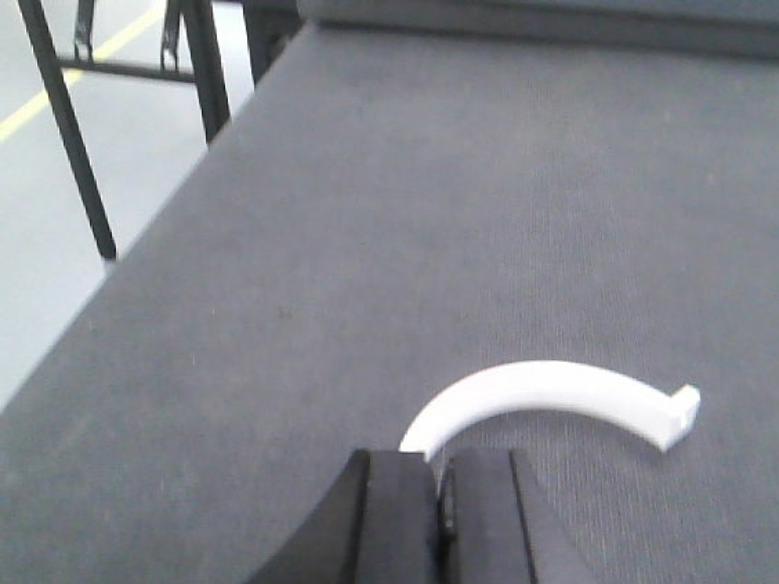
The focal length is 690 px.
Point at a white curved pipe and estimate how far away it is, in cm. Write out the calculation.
Position in the image: (612, 396)
Endpoints: (420, 412), (699, 402)
Size in the image = √((699 - 420)² + (412 - 402)²) = 279 px
Actual size ≈ 14.4 cm
Distance from the camera = focal length × actual size / size in the image = 690 × 14.4 / 279 = 35.6 cm
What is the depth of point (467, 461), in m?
0.10
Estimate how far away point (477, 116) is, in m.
0.67
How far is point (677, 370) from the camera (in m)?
0.40
